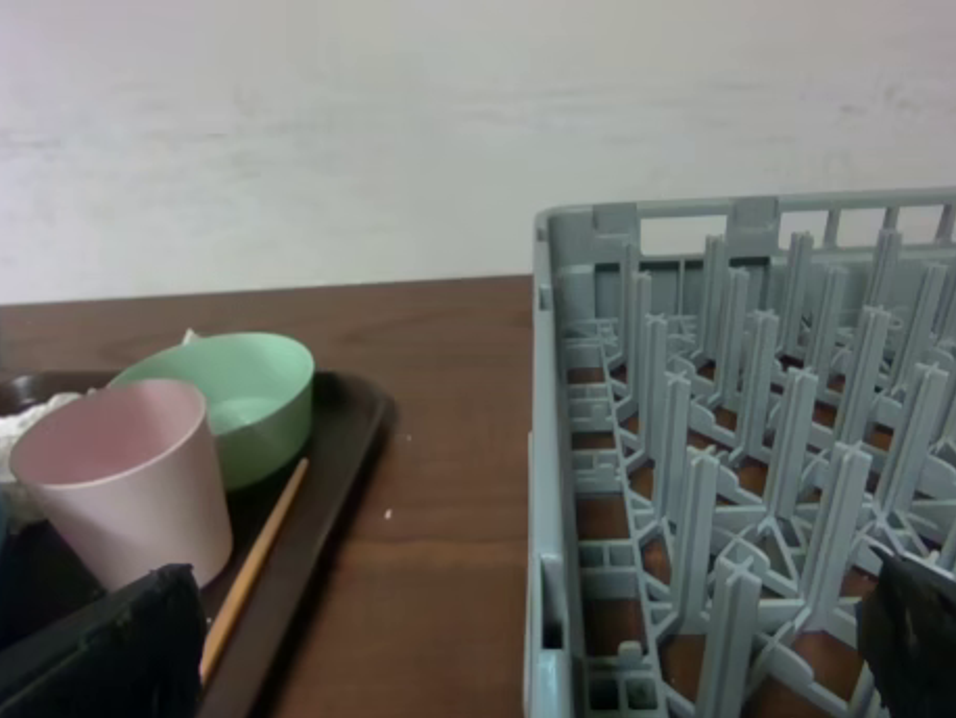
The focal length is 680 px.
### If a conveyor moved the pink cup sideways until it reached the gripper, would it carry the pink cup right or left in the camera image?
Right.

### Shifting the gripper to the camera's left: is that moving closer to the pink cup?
Yes.

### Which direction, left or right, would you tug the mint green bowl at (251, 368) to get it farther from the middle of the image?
Left.

